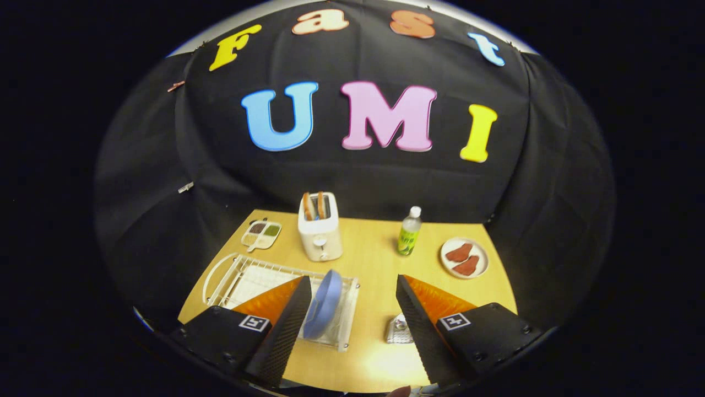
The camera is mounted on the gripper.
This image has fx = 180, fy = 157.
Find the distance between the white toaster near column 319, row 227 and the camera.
Its depth is about 50.7 cm.

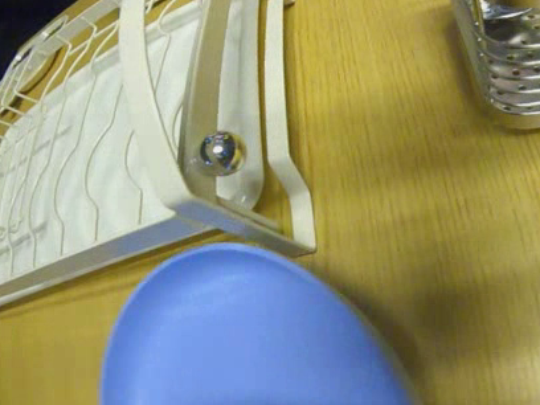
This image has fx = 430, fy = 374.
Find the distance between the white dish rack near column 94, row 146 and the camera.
Its depth is about 31.8 cm.

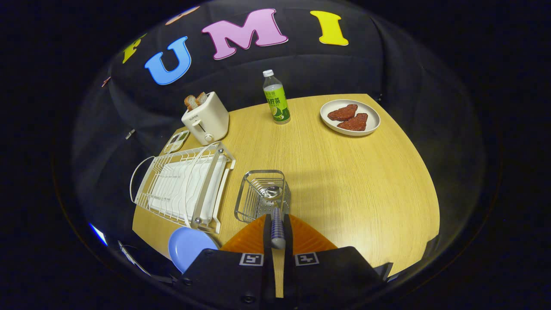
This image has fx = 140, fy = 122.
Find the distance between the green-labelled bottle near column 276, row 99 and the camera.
Its depth is about 38.5 cm.

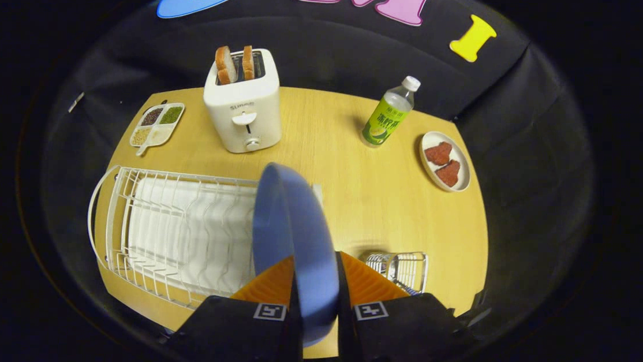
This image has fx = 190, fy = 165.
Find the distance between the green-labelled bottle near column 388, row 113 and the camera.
Its depth is about 32.3 cm.

